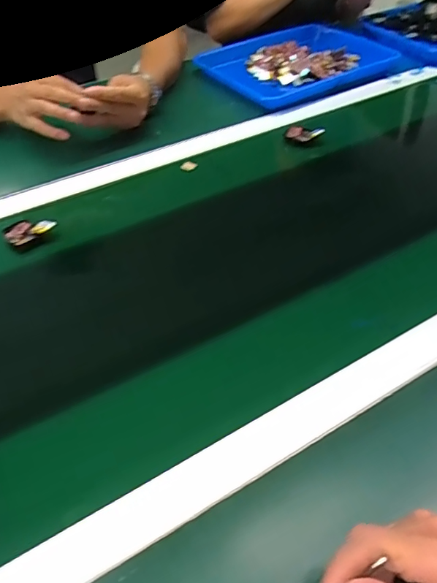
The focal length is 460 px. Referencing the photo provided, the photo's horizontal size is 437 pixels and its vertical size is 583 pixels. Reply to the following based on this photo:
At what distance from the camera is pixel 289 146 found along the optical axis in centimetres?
71.4

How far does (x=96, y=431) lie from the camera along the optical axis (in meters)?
0.862

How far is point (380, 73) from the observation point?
863mm

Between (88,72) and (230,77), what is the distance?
35.4 centimetres

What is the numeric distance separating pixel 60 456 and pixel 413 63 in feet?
3.288

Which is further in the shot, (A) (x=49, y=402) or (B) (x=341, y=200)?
(B) (x=341, y=200)

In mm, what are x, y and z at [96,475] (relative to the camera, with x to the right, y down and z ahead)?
(-227, 341, 851)

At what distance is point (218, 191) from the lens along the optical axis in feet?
2.255

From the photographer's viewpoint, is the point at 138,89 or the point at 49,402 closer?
the point at 138,89

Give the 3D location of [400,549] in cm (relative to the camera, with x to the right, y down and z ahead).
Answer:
(9.6, 13.7, 24.4)

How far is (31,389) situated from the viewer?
844 millimetres

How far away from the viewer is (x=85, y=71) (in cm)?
99.4

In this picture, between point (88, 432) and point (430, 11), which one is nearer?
point (88, 432)

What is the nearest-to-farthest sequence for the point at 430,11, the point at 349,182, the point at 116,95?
the point at 116,95 < the point at 430,11 < the point at 349,182

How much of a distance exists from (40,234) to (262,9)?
2.493 feet

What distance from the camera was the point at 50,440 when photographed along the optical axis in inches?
33.72

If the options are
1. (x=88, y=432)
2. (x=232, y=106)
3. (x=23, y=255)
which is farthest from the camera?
(x=88, y=432)

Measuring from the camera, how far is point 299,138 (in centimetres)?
70.0

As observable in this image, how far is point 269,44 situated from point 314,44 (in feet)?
0.393

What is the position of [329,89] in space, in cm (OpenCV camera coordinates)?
(19.3, -35.2, 79.9)

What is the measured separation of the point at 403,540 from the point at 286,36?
0.970 m

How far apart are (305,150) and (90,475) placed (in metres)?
0.682

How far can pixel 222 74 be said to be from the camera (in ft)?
2.741
